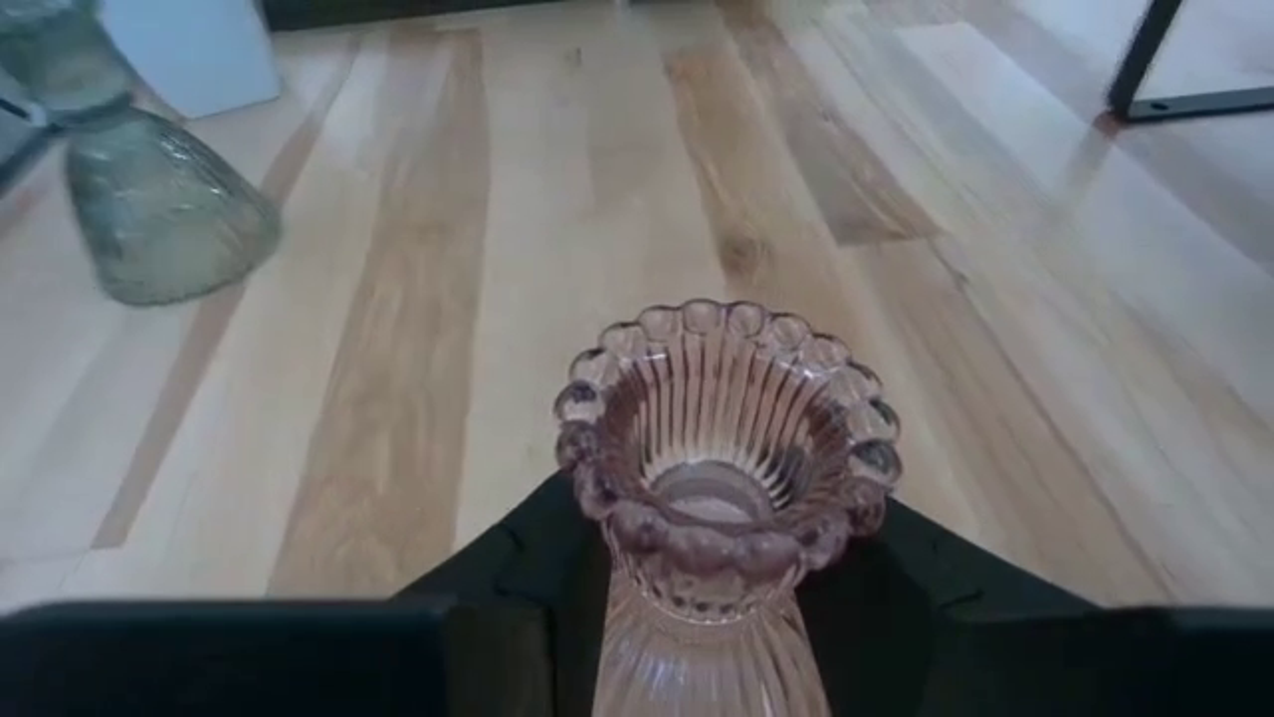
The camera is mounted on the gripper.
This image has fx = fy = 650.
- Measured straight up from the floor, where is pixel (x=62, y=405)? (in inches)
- 0.0 inches
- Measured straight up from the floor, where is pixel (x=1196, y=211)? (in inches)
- 0.0 inches
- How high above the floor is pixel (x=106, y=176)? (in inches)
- 1.6 inches
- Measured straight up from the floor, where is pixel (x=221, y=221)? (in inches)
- 0.7 inches
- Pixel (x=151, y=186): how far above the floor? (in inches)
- 1.4 inches
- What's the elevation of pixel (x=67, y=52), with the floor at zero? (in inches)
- 3.1 inches
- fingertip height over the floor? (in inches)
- 2.1 inches
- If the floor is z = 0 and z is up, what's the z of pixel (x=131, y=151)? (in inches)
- 1.8 inches
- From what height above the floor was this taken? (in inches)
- 5.8 inches
